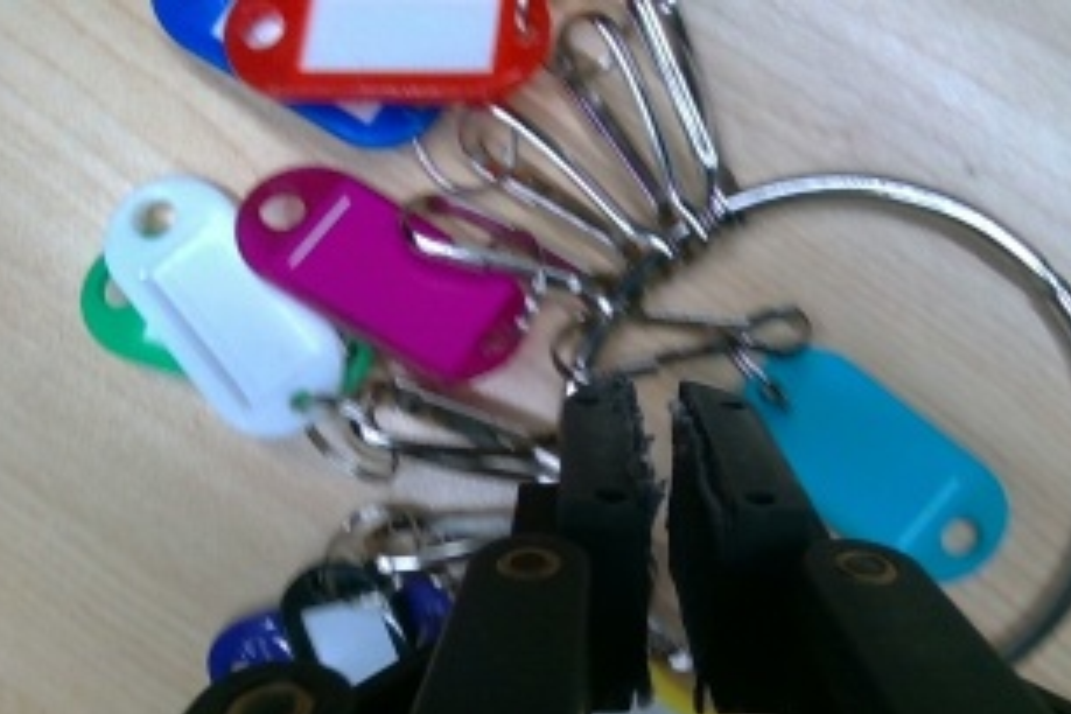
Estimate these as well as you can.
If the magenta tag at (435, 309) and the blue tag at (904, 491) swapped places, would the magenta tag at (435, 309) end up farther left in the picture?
No
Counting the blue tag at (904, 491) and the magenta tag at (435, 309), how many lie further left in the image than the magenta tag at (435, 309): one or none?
None
